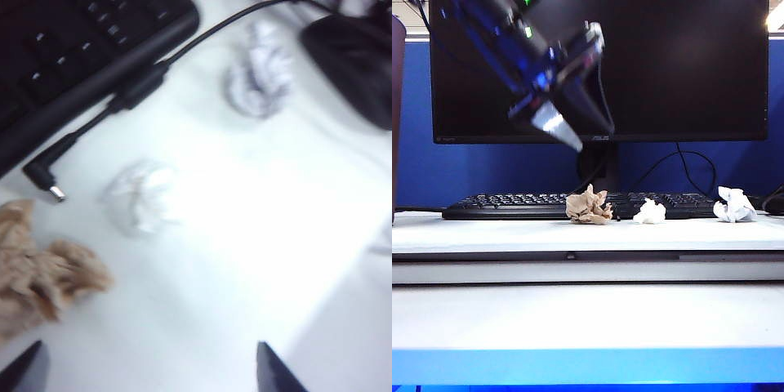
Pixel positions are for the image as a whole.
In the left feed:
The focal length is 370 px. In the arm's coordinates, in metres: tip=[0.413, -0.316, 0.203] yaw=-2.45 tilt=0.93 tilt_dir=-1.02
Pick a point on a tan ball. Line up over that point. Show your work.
Tan ball: at (11, 273)
Where the gripper would land: (127, 352)
Offset right in the picture ≈ -0.055 m
Offset up in the picture ≈ 0.030 m
Picture right, in the arm's axes = (cos(yaw), sin(yaw)) = (cos(-2.45), sin(-2.45)) = (-0.770, -0.638)
Picture up, in the arm's axes = (-sin(yaw), cos(yaw)) = (0.638, -0.770)
Move = offset right · picture right + offset up · picture up = -0.055 · (-0.770, -0.638) + 0.030 · (0.638, -0.770) = (0.061, 0.012) m
Goal = tip + move = (0.413, -0.316) + (0.061, 0.012) = (0.474, -0.304) m
Length of the move = √(0.061² + 0.012²) = 0.062 m
Lined up to begin with (within 0.02 m)? 0.062 ≥ 0.02, so no
